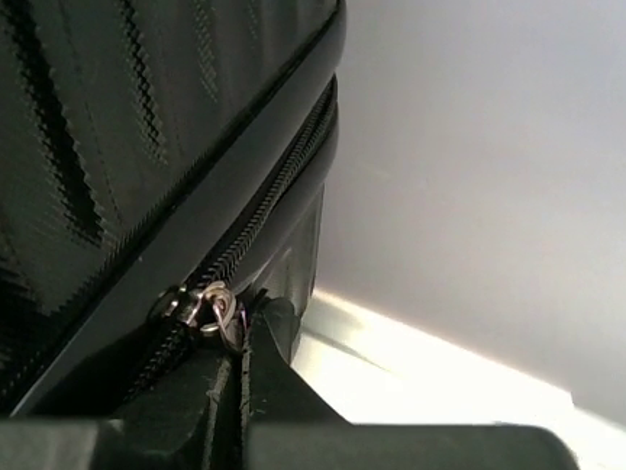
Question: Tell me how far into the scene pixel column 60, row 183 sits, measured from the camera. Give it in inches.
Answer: 3.2 inches or so.

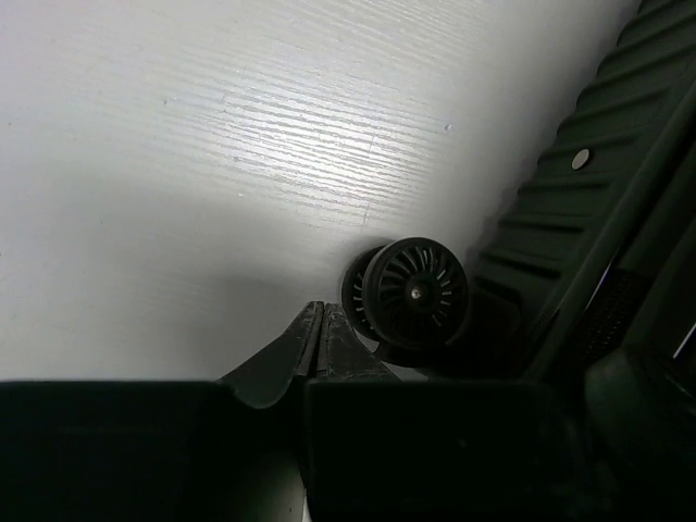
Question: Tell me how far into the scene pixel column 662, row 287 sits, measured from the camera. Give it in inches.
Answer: 4.7 inches or so.

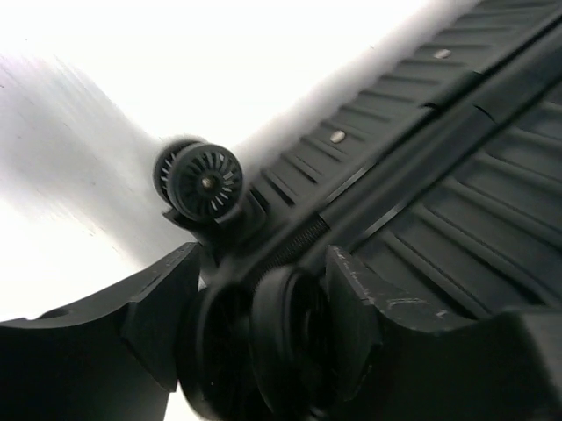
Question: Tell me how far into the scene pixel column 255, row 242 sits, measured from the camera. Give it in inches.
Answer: 8.2 inches or so.

